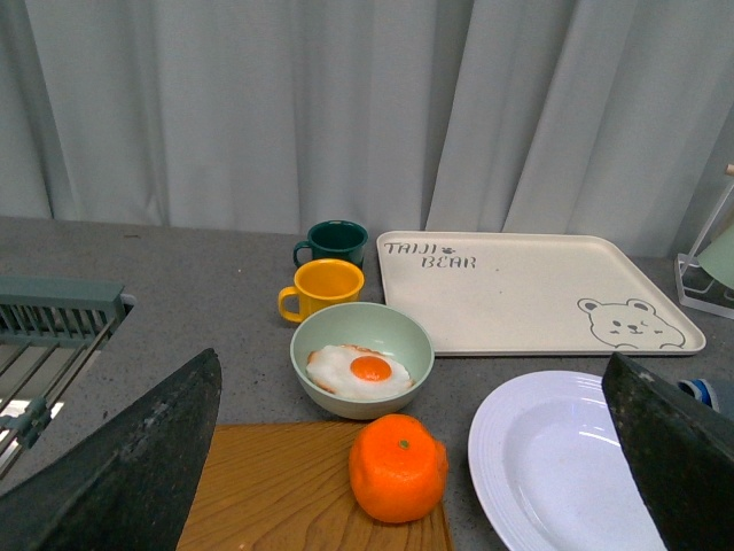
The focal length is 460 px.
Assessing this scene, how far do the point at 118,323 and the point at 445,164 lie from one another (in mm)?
483

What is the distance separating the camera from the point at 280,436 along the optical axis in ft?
1.275

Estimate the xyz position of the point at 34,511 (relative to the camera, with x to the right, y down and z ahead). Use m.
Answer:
(-0.042, 0.029, 0.058)

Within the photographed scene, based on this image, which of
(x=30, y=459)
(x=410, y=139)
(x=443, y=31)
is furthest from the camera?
(x=410, y=139)

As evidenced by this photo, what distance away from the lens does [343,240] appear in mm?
610

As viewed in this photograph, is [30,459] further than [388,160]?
No

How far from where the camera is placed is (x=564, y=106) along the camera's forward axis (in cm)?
59.6

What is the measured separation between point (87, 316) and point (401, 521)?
47.3 centimetres

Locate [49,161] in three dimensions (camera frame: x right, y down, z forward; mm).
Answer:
(-476, -182, 682)

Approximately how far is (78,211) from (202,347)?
1.292ft

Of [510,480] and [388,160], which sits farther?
[388,160]

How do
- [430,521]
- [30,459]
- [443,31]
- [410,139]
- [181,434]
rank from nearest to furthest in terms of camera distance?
[181,434], [430,521], [30,459], [443,31], [410,139]

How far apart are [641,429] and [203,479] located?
0.344 metres

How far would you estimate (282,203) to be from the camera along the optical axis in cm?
69.3

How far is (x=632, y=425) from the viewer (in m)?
0.088

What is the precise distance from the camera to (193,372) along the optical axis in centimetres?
8.7

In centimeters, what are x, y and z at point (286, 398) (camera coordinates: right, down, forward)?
(-7.7, 11.2, 44.0)

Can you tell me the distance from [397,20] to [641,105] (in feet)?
1.121

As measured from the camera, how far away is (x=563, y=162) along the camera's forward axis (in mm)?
644

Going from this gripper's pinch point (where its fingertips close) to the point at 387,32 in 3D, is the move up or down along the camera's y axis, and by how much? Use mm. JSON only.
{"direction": "up", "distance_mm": 323}

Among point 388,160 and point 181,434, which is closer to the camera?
point 181,434

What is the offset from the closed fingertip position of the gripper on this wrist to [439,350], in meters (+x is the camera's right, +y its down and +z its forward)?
(0.071, 0.057, 0.406)

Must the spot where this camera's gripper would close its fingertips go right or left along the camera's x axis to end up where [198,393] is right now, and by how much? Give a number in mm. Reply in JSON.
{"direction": "left", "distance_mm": 42}

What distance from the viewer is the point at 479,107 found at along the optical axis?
59.8cm

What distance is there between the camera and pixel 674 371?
1.684 ft

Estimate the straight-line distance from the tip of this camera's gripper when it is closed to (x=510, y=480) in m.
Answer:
0.313

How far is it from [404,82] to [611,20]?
0.837ft
